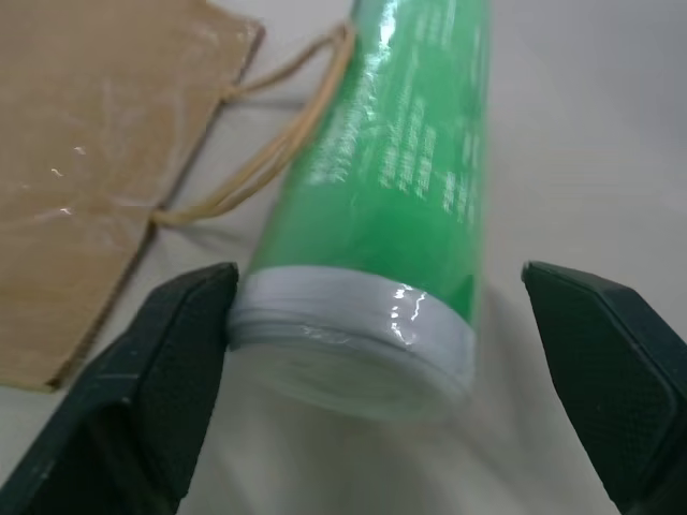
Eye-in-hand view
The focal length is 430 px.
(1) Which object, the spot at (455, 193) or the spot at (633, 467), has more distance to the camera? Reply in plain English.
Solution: My answer is the spot at (455, 193).
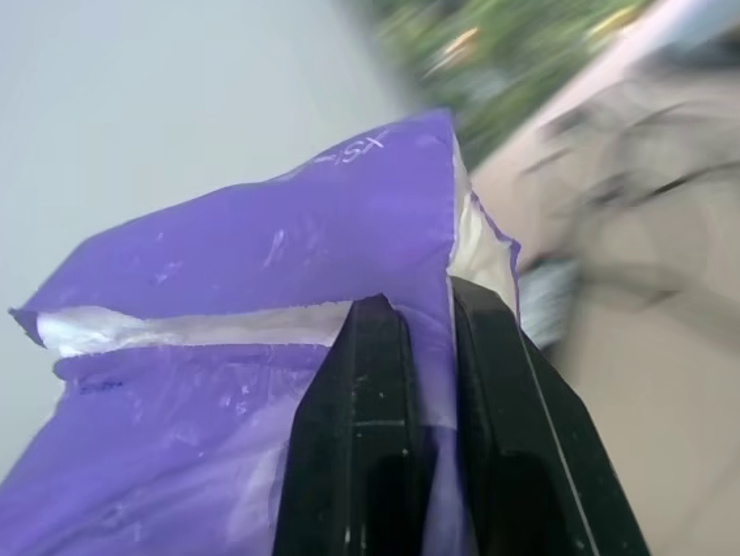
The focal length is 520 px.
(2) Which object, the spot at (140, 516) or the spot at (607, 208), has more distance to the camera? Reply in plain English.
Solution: My answer is the spot at (607, 208).
